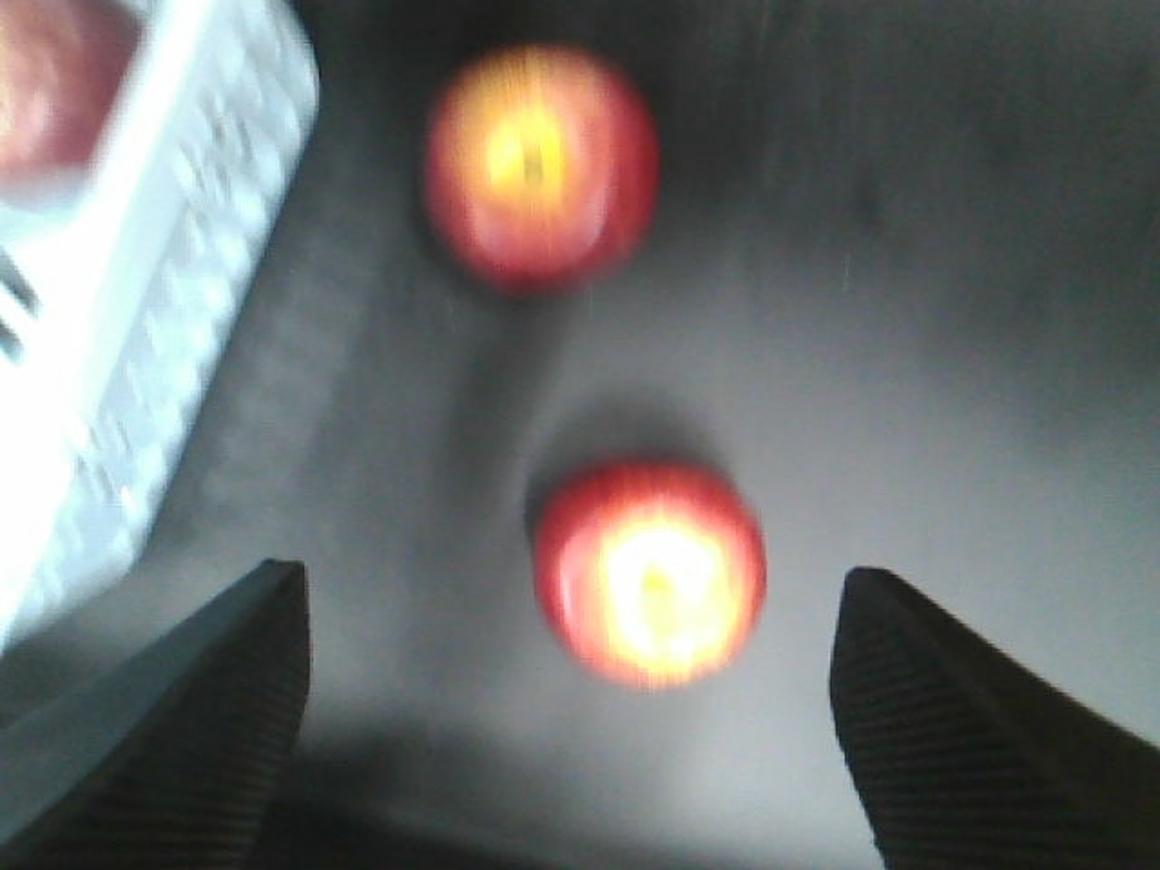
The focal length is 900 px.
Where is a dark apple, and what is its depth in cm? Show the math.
Position in the image: (541, 136)
Opposite edges: (426, 169), (657, 169)
Span in pixels = 657 − 426 = 231 px
Physical span ≈ 7.4 cm
Distance = focal length × physical span / span in pixels = 900 × 7.4 / 231 = 28.8 cm
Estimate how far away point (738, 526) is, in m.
0.289
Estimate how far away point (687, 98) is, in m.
0.348
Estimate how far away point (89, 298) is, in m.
0.205
